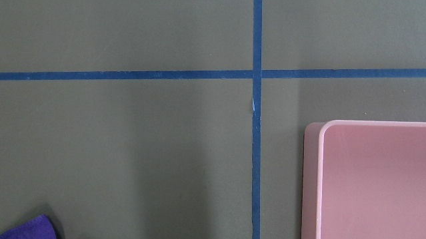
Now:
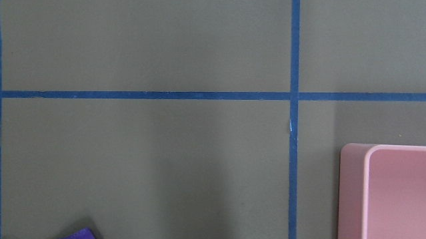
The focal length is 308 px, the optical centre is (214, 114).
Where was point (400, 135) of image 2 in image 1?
[366, 113]
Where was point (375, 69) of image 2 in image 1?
[340, 45]
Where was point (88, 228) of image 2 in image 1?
[45, 215]
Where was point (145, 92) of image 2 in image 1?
[102, 72]
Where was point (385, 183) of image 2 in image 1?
[350, 163]
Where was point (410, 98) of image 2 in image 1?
[376, 74]
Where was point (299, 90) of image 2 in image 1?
[262, 68]
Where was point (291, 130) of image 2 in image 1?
[254, 109]
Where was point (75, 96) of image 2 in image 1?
[28, 78]
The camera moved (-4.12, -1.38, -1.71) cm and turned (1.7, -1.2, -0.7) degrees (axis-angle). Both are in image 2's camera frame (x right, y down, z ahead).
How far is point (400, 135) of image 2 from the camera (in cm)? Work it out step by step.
In image 1: (366, 113)
Lens distortion: small
Without the rotation = (366, 113) rotated by (-1.7, 1.2, 0.7) degrees = (374, 124)
Disparity in x = 374 - 400 = -26 px
Pixels from centre = 374 - 214 = 160 px
Depth = (focal length · move right - pixels from centre · move ahead) / disparity = (308 · (-4.12) - 160 · (-1.71)) / (-26) = (-1268.96 - (-273.6)) / (-26) = -995.36 / (-26) = 38.3 cm
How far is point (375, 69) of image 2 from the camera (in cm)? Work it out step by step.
In image 1: (340, 45)
Lens distortion: small
Without the rotation = (340, 45) rotated by (-1.7, 1.2, 0.7) degrees = (348, 56)
Disparity in x = 348 - 375 = -27 px
Pixels from centre = 348 - 214 = 134 px
Depth = (focal length · move right - pixels from centre · move ahead) / disparity = (308 · (-4.12) - 134 · (-1.71)) / (-27) = (-1268.96 - (-229.14)) / (-27) = -1039.82 / (-27) = 38.5 cm
